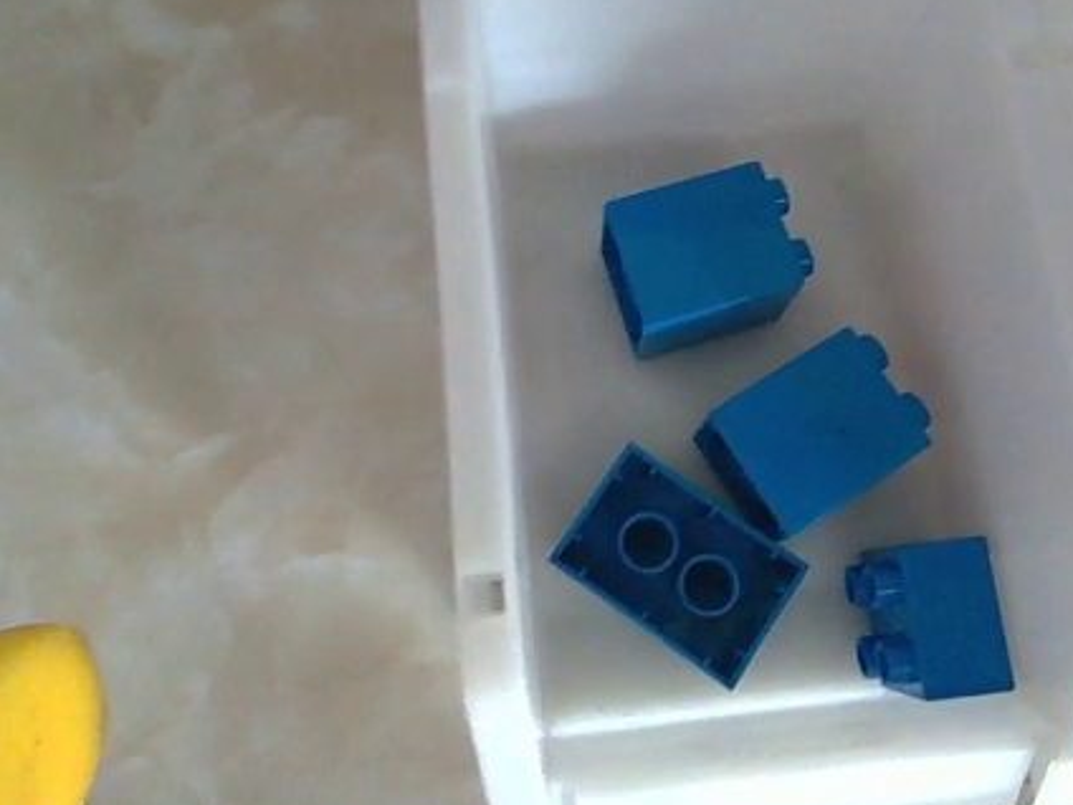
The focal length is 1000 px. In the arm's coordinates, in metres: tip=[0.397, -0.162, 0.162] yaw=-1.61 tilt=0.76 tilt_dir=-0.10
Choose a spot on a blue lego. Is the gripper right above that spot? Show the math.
Blue lego: at (649, 545)
Spot straight below the gripper: (555, 654)
Error right in the picture ≈ 0.019 m
Error up in the picture ≈ 0.023 m
Picture right, in the arm's axes = (cos(yaw), sin(yaw)) = (cos(-1.61), sin(-1.61)) = (-0.039, -0.999)
Picture up, in the arm's axes = (-sin(yaw), cos(yaw)) = (0.999, -0.039)
Move = error right × picture right + error up × picture up = 0.019 × (-0.039, -0.999) + 0.023 × (0.999, -0.039) = (0.022, -0.020) m
Goal = tip + move = (0.397, -0.162) + (0.022, -0.020) = (0.419, -0.182) m
Distance to move = √(0.022² + (-0.020)²) = 0.030 m
Lined up (within 0.02 m)? 0.030 ≥ 0.02, so no
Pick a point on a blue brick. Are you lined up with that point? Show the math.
Blue brick: at (823, 426)
Spot straight below the gripper: (555, 654)
Error right in the picture ≈ 0.056 m
Error up in the picture ≈ 0.047 m
Picture right, in the arm's axes = (cos(yaw), sin(yaw)) = (cos(-1.61), sin(-1.61)) = (-0.039, -0.999)
Picture up, in the arm's axes = (-sin(yaw), cos(yaw)) = (0.999, -0.039)
Move = error right × picture right + error up × picture up = 0.056 × (-0.039, -0.999) + 0.047 × (0.999, -0.039) = (0.045, -0.058) m
Goal = tip + move = (0.397, -0.162) + (0.045, -0.058) = (0.442, -0.220) m
Distance to move = √(0.045² + (-0.058)²) = 0.073 m
Lined up (within 0.02 m)? 0.073 ≥ 0.02, so no
